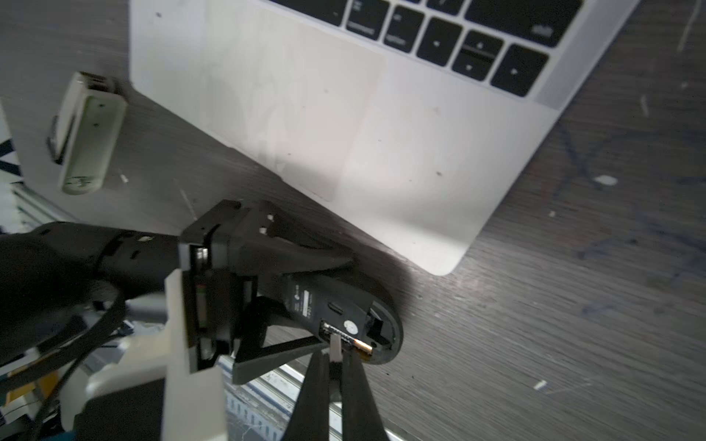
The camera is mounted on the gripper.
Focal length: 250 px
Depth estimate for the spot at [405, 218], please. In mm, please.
approximately 152 millimeters

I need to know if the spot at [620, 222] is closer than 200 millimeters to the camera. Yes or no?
yes

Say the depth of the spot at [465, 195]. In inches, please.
approximately 5.3 inches

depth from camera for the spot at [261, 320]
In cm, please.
approximately 19.5 centimeters

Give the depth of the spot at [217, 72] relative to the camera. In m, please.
approximately 0.185 meters

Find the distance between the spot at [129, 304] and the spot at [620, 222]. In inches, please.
approximately 10.6 inches

